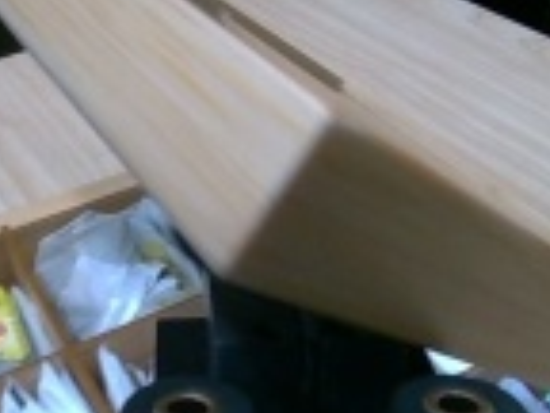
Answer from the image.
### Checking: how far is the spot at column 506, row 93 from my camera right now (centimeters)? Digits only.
51.2

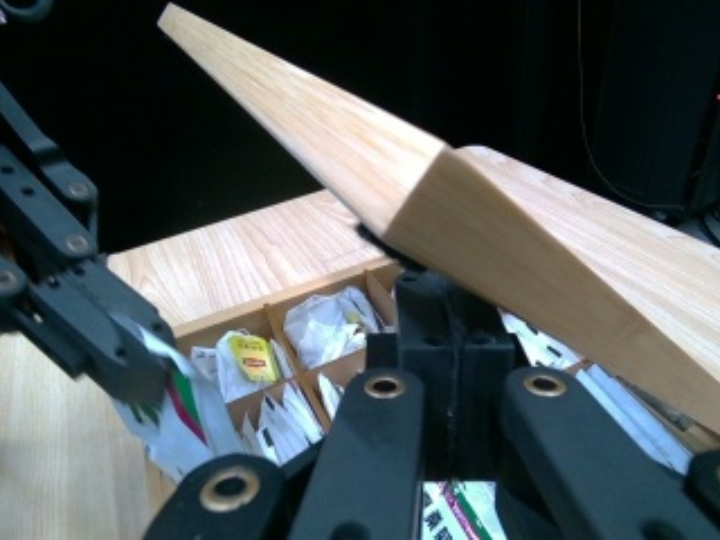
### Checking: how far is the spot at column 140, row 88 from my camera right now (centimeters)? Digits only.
92.0

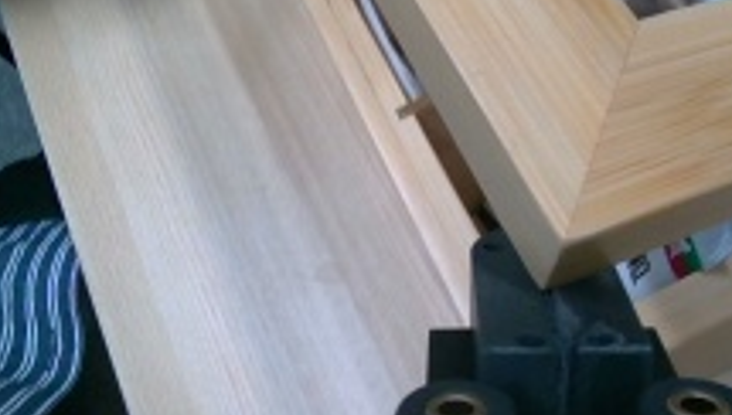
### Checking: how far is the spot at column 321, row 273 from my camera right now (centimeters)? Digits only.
25.3

